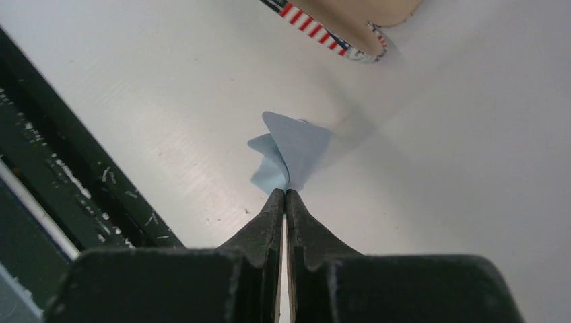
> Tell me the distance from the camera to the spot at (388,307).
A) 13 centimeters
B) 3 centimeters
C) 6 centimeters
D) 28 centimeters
B) 3 centimeters
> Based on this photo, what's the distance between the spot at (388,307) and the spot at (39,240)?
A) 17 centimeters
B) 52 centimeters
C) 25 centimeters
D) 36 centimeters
D) 36 centimeters
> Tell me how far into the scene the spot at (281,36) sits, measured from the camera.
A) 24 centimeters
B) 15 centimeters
A) 24 centimeters
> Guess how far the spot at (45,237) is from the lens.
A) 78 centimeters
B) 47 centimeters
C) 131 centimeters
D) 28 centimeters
D) 28 centimeters
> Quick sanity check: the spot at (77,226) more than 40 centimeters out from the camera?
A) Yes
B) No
B) No
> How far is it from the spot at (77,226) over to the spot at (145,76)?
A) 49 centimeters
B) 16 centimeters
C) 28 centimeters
B) 16 centimeters
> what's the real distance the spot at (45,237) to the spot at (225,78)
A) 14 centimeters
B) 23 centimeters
B) 23 centimeters
